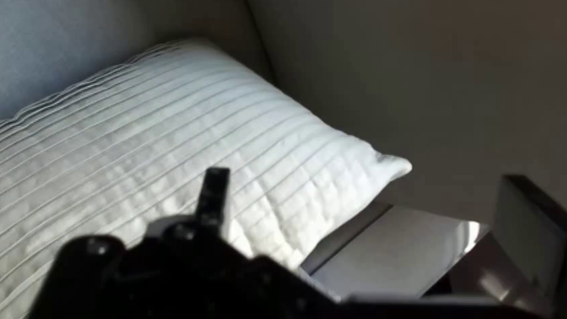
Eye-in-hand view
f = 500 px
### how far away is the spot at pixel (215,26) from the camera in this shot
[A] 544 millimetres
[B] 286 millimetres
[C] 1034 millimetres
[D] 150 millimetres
[A] 544 millimetres

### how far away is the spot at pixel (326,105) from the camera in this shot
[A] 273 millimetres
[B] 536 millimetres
[B] 536 millimetres

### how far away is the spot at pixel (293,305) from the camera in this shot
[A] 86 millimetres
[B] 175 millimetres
[A] 86 millimetres

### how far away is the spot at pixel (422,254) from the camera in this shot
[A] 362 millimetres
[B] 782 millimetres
[B] 782 millimetres

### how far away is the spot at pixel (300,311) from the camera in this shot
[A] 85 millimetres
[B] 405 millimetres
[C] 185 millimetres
[A] 85 millimetres

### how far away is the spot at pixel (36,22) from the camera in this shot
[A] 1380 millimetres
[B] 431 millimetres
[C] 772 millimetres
[B] 431 millimetres

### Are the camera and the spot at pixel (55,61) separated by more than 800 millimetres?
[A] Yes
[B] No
[B] No

